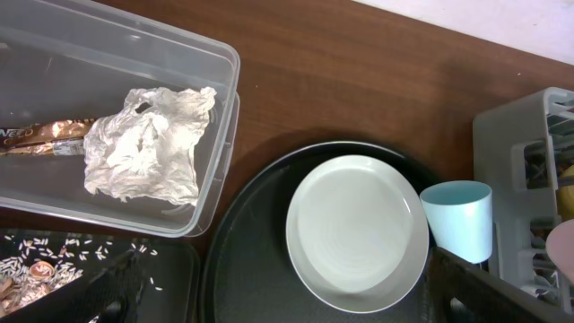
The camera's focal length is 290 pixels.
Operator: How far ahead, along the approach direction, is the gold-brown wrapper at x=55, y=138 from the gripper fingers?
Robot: About 20.5 cm.
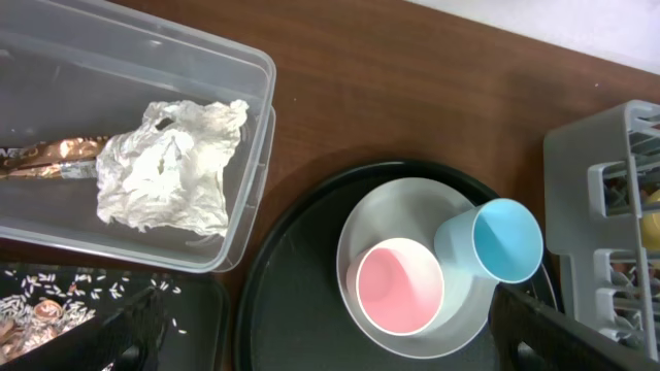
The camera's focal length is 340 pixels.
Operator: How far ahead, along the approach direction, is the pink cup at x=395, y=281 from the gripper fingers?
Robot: About 15.4 cm.
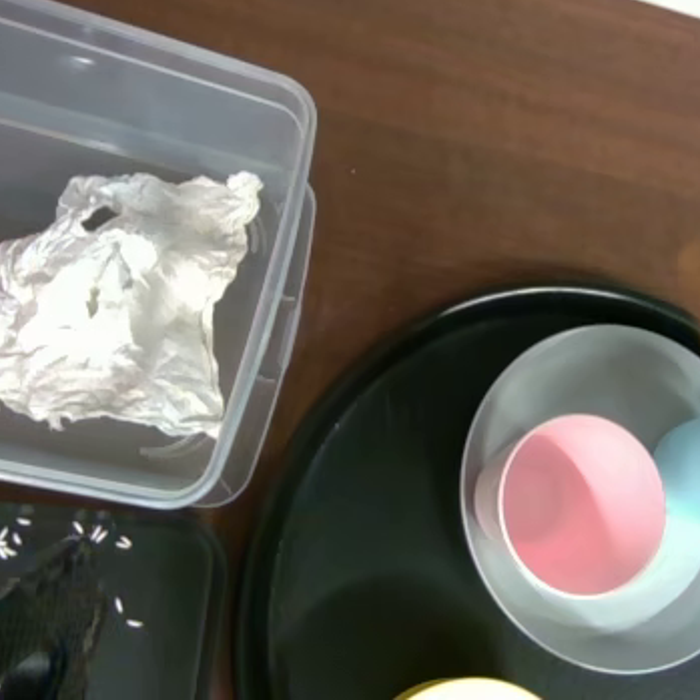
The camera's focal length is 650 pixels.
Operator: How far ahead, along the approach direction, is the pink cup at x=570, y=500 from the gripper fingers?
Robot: About 16.2 cm.
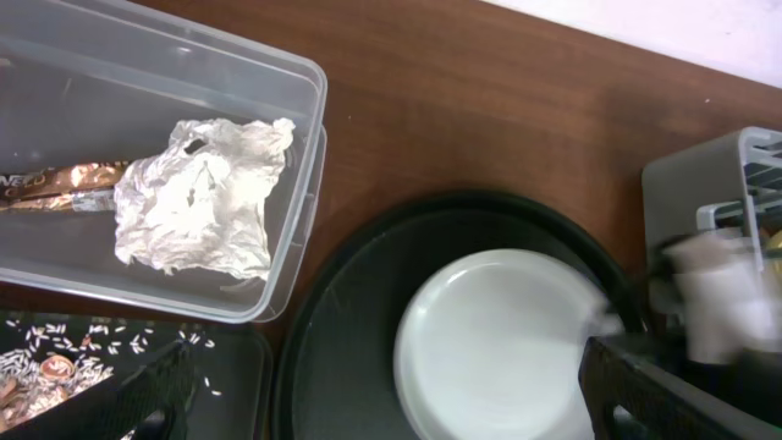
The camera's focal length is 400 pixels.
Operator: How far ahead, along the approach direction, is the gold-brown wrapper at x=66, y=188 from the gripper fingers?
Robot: About 20.4 cm.
